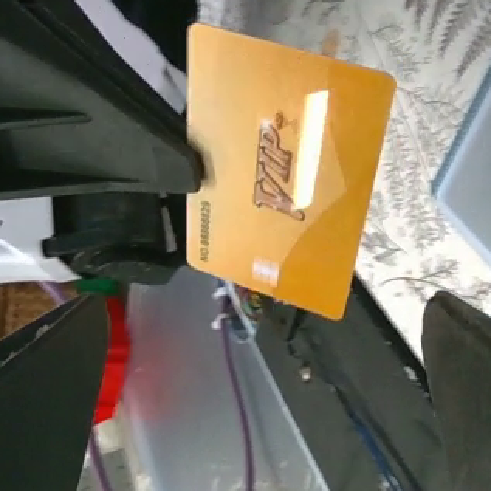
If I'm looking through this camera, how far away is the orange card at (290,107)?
The orange card at (290,107) is at a depth of 0.168 m.
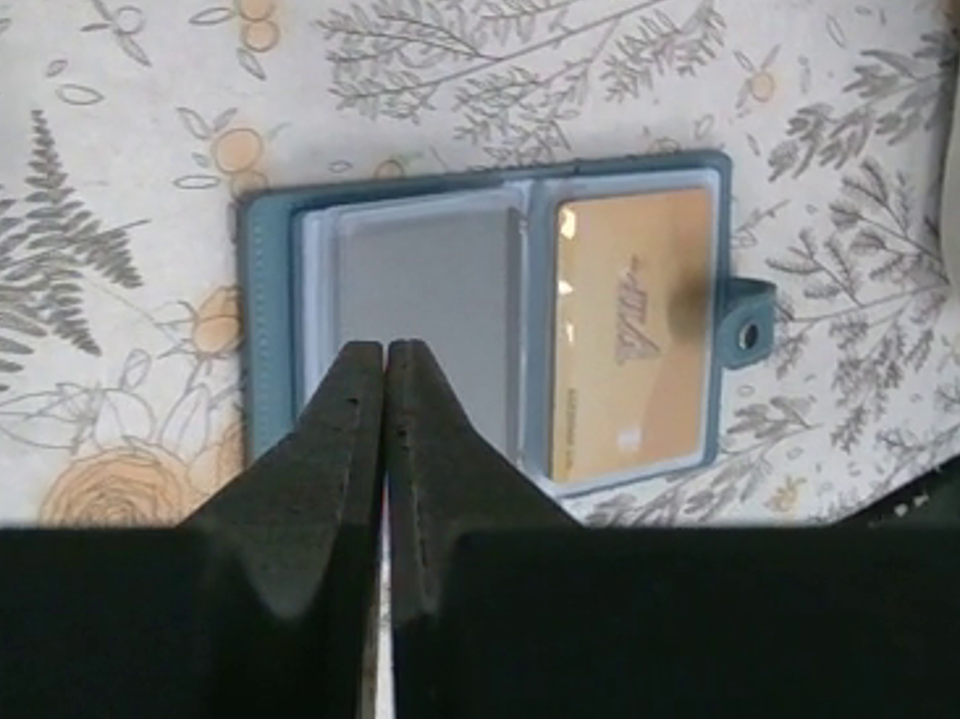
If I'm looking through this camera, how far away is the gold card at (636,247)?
The gold card at (636,247) is at a depth of 0.331 m.
